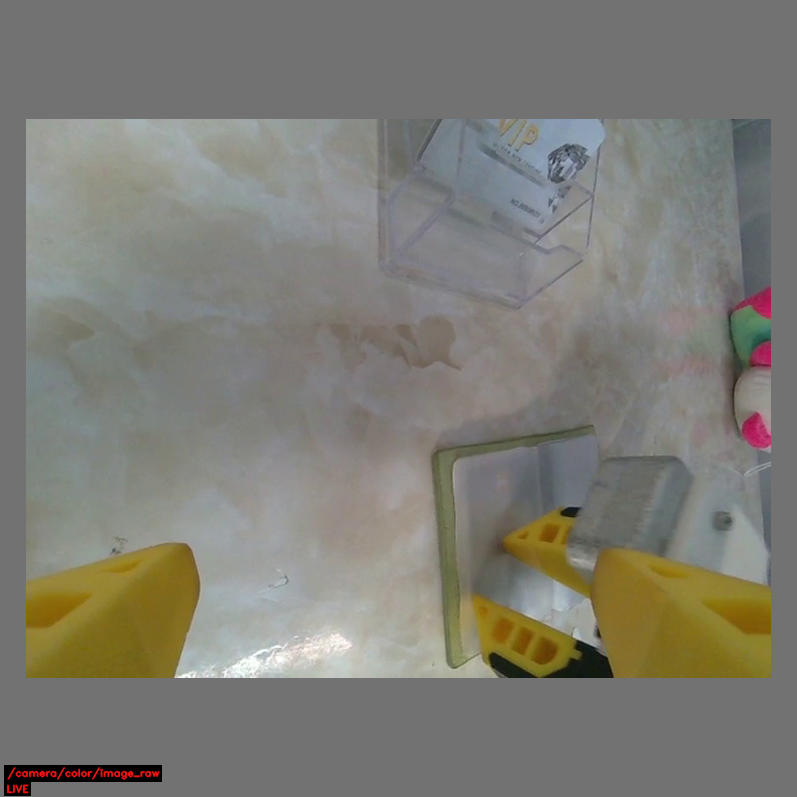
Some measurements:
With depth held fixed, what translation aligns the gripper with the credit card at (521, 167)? right 62 millimeters, up 78 millimeters
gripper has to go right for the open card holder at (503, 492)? yes
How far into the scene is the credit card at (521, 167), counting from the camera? about 225 millimeters
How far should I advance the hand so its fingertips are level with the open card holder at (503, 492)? about 131 millimeters
